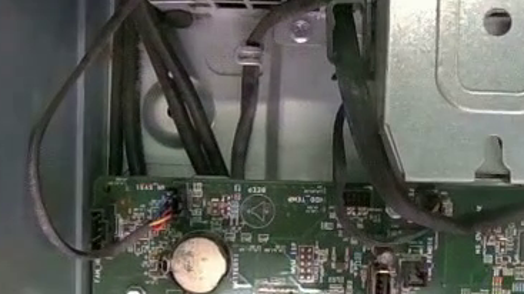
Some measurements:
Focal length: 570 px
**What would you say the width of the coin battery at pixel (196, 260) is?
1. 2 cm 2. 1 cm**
1

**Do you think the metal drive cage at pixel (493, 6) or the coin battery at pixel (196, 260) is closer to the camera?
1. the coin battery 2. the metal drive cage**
2

